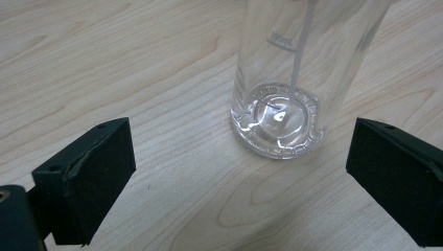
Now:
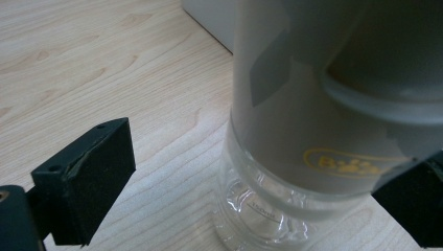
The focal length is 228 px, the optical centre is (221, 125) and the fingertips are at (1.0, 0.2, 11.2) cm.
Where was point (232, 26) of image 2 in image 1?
out of view
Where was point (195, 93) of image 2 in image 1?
[216, 23]
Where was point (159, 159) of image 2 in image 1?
[181, 76]
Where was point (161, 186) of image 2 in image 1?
[182, 97]
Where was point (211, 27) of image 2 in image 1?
out of view
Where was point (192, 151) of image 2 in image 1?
[212, 70]
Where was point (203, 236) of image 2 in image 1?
[222, 136]
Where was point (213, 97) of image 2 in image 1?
[233, 27]
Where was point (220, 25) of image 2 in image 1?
out of view
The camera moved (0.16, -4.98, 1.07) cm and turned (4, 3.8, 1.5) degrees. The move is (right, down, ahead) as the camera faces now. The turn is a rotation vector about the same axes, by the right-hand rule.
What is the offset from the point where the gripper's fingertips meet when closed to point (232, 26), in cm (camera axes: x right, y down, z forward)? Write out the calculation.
Same point in image 1: out of view, so can't triangulate
Estimated depth ≈ 21.3 cm
Right of the camera = (x − centre x) × depth / focal length = (232 − 221) × 21.3 / 228 = 1.0 cm
Down from the camera = (y − centre y) × depth / focal length = (26 − 125) × 21.3 / 228 = -9.2 cm
Offset = (right, down, depth) − fingertips = (1.0, -9.2, 21.3) − (1.0, 0.2, 11.2) = (0.0, -9.4, 10.1) cm
If I closed now, would that point be between the fingertips? no
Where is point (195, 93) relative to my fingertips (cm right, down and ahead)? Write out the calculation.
Same point in image 1: (216, 23)
Lens distortion: small
Corrected for the turn = (216, 23) rotated by (-4, -3.8, -1.5) degrees = (199, 42)
Shift in y = 42 − 93 = -51 px
Pixels from centre = 42 − 125 = -83 px
Depth = (focal length × move down − pixels from centre × move ahead) / shift = (228 × (-4.98) − (-83) × 1.07) / (-51) = (-1135.44 − (-88.81)) / (-51) = -1046.63 / (-51) = 20.5 cm
Right of the camera = (x − centre x) × depth / focal length = (195 − 221) × 20.5 / 228 = -2.3 cm
Down from the camera = (y − centre y) × depth / focal length = (93 − 125) × 20.5 / 228 = -2.9 cm
Offset = (right, down, depth) − fingertips = (-2.3, -2.9, 20.5) − (1.0, 0.2, 11.2) = (-3.3, -3.1, 9.3) cm
If I closed now, would that point be between the fingertips? no
